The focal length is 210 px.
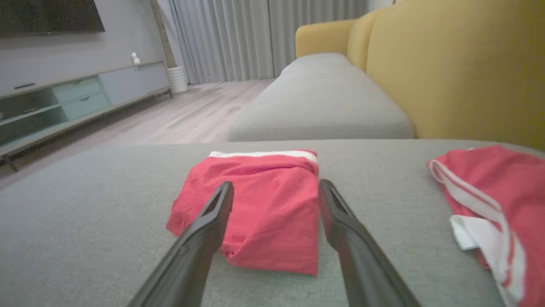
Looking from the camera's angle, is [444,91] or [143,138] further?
[143,138]

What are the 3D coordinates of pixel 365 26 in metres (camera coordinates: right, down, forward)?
(0.626, -0.971, 1.383)

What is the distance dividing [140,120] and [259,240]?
8.233 feet

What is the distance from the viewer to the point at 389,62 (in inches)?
34.56

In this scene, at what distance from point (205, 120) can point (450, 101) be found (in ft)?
5.781

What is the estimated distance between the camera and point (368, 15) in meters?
1.445

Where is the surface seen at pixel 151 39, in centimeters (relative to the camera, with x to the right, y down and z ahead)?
(-172.2, -186.9, 291.0)

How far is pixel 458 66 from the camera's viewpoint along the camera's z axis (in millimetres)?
430

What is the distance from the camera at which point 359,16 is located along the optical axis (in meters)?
2.970

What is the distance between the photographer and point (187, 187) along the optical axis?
0.767 ft

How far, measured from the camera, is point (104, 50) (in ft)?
7.459

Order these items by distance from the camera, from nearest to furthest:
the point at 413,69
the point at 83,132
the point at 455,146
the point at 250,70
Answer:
the point at 455,146, the point at 413,69, the point at 83,132, the point at 250,70

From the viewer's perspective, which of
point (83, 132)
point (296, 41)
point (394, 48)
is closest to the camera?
point (394, 48)

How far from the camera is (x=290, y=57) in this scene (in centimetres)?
342.6

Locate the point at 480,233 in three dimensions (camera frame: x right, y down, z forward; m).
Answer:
(0.178, 0.054, 0.172)

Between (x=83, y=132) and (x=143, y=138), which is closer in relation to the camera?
(x=143, y=138)

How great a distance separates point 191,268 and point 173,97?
11.382 ft

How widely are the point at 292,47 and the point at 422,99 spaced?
330.0 cm

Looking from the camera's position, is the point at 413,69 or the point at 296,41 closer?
the point at 413,69

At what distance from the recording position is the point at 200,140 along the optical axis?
4.909 ft

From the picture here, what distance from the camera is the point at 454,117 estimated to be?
0.466 m

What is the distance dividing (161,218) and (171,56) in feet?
12.012

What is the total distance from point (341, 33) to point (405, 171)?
264.9cm
